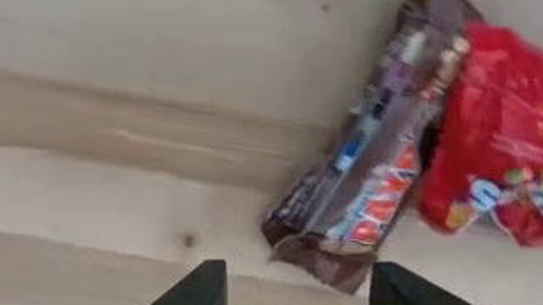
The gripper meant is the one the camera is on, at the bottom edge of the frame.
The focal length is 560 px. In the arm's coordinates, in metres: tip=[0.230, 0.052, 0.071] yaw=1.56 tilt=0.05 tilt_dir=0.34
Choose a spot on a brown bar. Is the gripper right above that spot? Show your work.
Brown bar: pixel (375, 151)
Spot straight below the gripper: (289, 155)
Error right in the picture ≈ 0.024 m
Error up in the picture ≈ 0.008 m
Picture right, in the arm's axes = (cos(yaw), sin(yaw)) = (cos(1.56), sin(1.56)) = (0.011, 1.000)
Picture up, in the arm's axes = (-sin(yaw), cos(yaw)) = (-1.000, 0.011)
Move = error right × picture right + error up × picture up = 0.024 × (0.011, 1.000) + 0.008 × (-1.000, 0.011) = (-0.008, 0.024) m
Target = tip + move = (0.230, 0.052) + (-0.008, 0.024) = (0.222, 0.076) m
Distance to move = √((-0.008)² + 0.024²) = 0.025 m
Lined up (within 0.02 m)? 0.025 ≥ 0.02, so no
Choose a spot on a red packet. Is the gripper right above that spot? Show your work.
Red packet: pixel (528, 143)
Spot straight below the gripper: (289, 155)
Error right in the picture ≈ 0.068 m
Error up in the picture ≈ 0.011 m
Picture right, in the arm's axes = (cos(yaw), sin(yaw)) = (cos(1.56), sin(1.56)) = (0.011, 1.000)
Picture up, in the arm's axes = (-sin(yaw), cos(yaw)) = (-1.000, 0.011)
Move = error right × picture right + error up × picture up = 0.068 × (0.011, 1.000) + 0.011 × (-1.000, 0.011) = (-0.010, 0.068) m
Target = tip + move = (0.230, 0.052) + (-0.010, 0.068) = (0.220, 0.120) m
Distance to move = √((-0.010)² + 0.068²) = 0.069 m
Lined up (within 0.02 m)? 0.069 ≥ 0.02, so no
